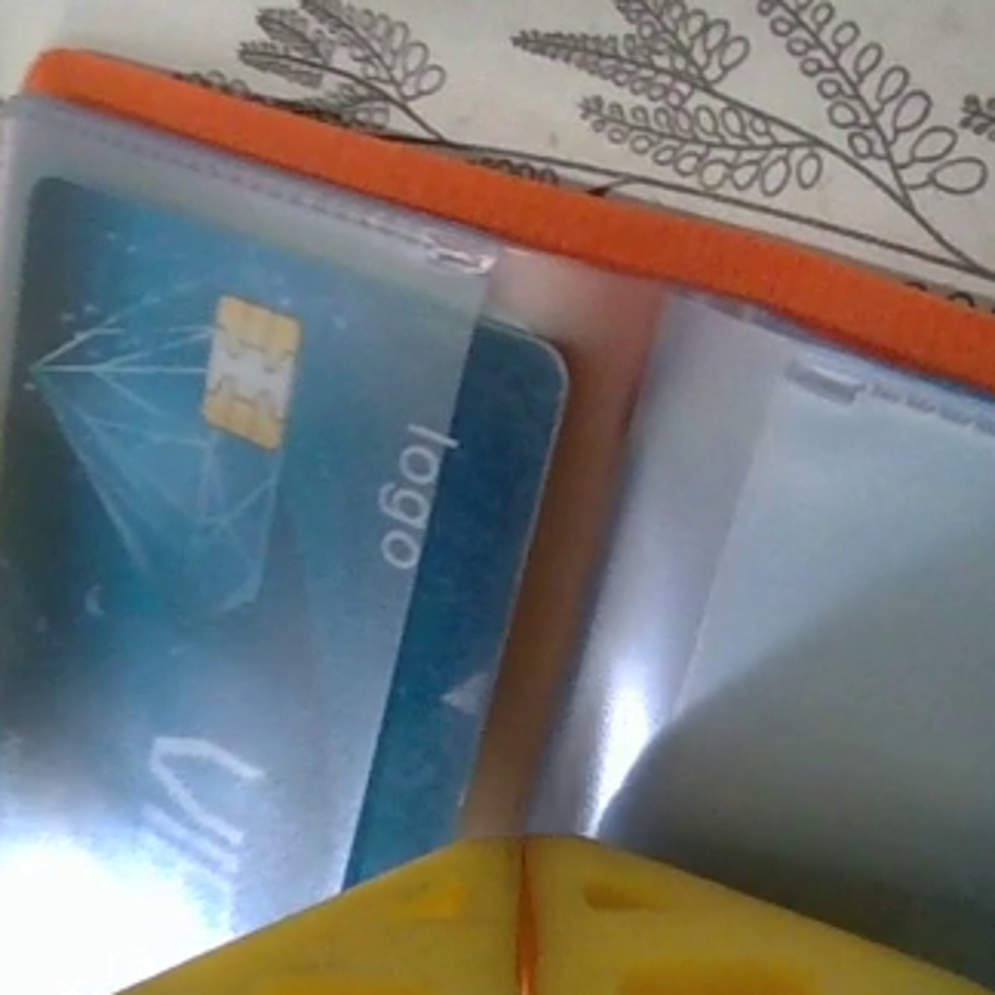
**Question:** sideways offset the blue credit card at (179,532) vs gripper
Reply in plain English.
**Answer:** For the fingers to line up with the blue credit card at (179,532), the hand should shift 3.2 cm to the left.

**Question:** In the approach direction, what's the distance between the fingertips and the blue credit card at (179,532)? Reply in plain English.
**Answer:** In the pointing direction, the distance still to close between the jaws and the blue credit card at (179,532) is 3.0 cm.

